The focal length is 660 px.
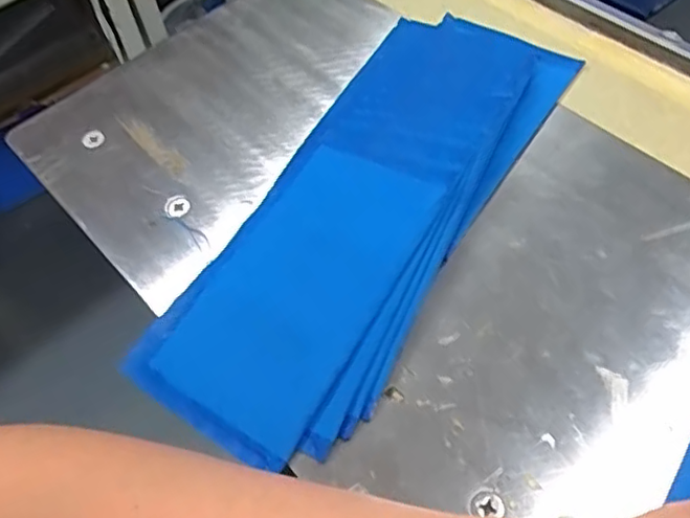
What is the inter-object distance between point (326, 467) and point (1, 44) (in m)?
1.29

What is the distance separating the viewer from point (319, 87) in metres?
0.38

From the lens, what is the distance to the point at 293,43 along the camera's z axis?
39.4cm

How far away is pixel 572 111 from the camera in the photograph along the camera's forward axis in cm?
33.4

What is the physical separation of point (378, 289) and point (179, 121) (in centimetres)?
16.1

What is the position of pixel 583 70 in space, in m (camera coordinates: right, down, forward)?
(0.129, -0.102, 0.352)

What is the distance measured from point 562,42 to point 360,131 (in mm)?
136

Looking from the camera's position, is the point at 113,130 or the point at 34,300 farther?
the point at 34,300

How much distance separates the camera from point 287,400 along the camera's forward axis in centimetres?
25.9

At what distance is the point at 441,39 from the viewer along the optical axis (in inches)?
14.70

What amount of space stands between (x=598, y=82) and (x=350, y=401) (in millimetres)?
219

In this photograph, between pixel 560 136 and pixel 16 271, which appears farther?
pixel 16 271

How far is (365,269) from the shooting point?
0.28 meters

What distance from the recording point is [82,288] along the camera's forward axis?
143.8 cm

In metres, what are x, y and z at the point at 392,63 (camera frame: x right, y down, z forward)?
(0.026, -0.108, 0.360)

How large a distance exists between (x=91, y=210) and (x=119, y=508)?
0.18m

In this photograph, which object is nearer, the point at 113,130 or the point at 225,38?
the point at 113,130

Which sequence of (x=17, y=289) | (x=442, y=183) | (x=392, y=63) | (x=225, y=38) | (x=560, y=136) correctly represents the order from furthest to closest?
(x=17, y=289) > (x=225, y=38) > (x=392, y=63) > (x=560, y=136) > (x=442, y=183)

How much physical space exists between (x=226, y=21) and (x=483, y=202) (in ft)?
0.68

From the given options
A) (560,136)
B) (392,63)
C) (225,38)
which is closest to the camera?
(560,136)

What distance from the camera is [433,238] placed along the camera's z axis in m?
0.28

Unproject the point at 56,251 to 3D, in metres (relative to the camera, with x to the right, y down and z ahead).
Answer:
(-0.641, -0.017, 1.456)

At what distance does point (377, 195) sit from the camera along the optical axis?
0.972ft
